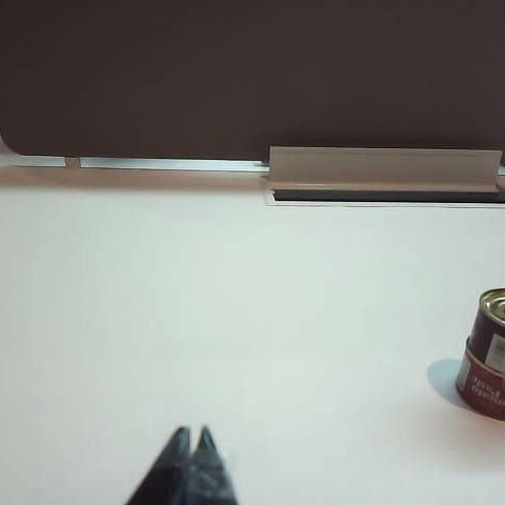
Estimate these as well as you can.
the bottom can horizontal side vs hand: right
